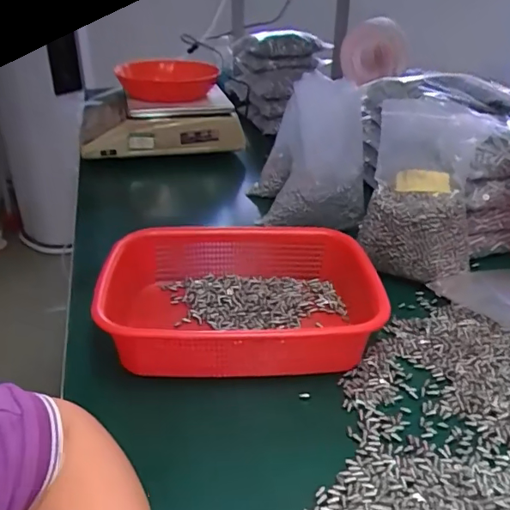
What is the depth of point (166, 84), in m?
0.966
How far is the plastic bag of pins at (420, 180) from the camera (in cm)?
66.2
